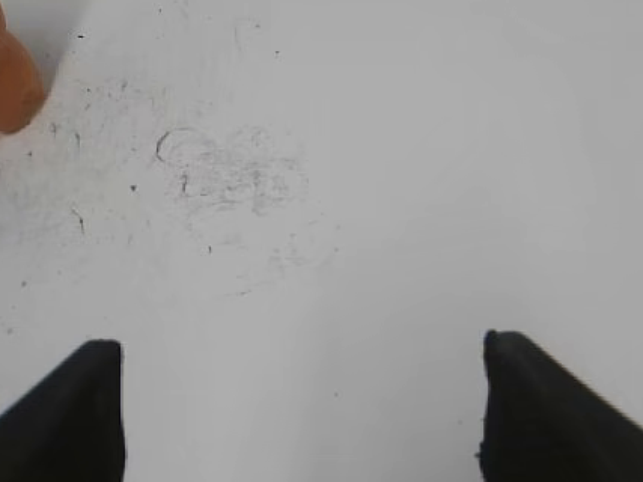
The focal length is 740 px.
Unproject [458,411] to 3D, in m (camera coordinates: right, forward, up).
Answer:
(0.062, 0.337, -0.078)

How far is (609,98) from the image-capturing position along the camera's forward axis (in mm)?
440

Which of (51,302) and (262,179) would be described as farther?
(262,179)

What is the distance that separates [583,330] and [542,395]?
0.28 meters

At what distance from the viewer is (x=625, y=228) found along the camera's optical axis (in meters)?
0.39

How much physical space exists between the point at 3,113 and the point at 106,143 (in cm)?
5.8

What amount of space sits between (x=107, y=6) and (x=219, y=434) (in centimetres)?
31.7

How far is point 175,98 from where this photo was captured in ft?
1.50

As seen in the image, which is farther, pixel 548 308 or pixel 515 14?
pixel 515 14

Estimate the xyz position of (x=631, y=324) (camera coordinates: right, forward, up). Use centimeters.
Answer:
(14.9, 35.8, -4.0)

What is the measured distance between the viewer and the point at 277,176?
0.42 metres

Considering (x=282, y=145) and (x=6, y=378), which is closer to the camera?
(x=6, y=378)

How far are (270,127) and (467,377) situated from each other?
18.9 centimetres

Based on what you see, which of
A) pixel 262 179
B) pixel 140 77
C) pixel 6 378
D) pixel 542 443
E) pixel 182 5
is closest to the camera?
pixel 542 443

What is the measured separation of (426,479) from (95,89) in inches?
12.06

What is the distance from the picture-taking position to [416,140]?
0.43 m

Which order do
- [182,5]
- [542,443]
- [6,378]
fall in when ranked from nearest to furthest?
[542,443] → [6,378] → [182,5]

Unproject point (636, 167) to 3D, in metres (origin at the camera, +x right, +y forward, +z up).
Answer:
(0.173, 0.411, 0.040)

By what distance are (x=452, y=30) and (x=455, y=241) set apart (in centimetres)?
16.4

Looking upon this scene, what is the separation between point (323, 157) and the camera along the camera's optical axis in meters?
0.42

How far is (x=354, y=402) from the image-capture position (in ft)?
1.12

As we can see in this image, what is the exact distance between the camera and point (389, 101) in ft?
1.47

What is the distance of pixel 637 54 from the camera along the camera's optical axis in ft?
1.50
